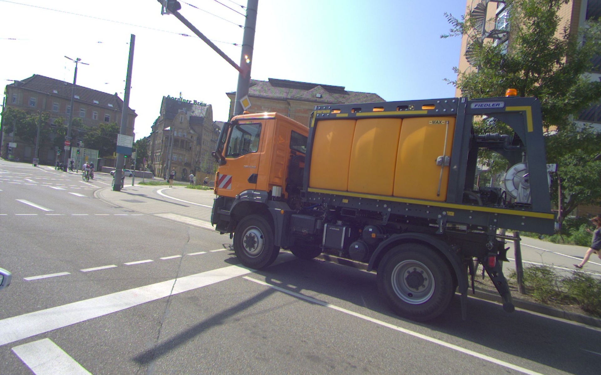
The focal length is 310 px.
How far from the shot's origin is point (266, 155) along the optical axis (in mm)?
5995

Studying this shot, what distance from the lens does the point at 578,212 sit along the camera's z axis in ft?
80.6

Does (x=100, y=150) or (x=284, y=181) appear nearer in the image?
(x=284, y=181)

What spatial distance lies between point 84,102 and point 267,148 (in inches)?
3508

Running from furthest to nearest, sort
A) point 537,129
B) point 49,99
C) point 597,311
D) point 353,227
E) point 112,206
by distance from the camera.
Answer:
point 49,99 > point 112,206 > point 597,311 > point 353,227 > point 537,129

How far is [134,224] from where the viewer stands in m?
9.60

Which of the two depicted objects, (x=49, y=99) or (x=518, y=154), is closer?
(x=518, y=154)

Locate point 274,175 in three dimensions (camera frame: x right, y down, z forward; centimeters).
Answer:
(-52, -38, 600)

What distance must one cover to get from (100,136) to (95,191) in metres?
59.8

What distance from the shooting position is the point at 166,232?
8852mm

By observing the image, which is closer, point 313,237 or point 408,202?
point 408,202

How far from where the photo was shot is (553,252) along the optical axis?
13868 mm

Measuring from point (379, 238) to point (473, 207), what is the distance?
1358 millimetres

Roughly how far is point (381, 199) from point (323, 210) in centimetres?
271

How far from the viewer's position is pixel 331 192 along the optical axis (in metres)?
5.11

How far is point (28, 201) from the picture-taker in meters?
11.6

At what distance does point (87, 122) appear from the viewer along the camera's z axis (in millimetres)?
76143

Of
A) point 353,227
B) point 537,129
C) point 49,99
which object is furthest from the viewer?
point 49,99

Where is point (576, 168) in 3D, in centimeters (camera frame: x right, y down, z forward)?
(1718, -167, 1933)

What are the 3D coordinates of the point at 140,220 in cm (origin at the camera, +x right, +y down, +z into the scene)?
(-558, 80, 1067)

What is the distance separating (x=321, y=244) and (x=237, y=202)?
7.78 ft

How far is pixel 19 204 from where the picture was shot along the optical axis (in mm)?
10695

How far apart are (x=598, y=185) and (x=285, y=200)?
2199 centimetres
